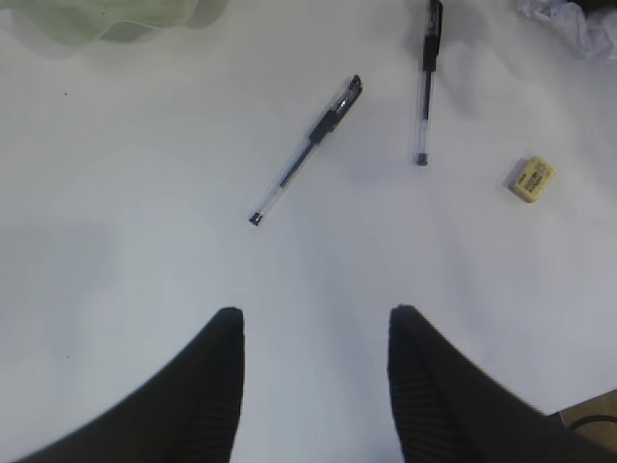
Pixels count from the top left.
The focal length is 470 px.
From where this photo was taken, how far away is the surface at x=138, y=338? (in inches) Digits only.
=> 13.8
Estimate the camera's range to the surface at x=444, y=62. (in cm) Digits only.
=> 41.3
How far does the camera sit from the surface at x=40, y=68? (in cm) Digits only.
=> 37.7
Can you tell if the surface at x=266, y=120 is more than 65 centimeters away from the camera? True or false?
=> false
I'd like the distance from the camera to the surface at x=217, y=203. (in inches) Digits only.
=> 14.7
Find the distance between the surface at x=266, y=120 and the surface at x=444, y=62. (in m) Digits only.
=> 0.164
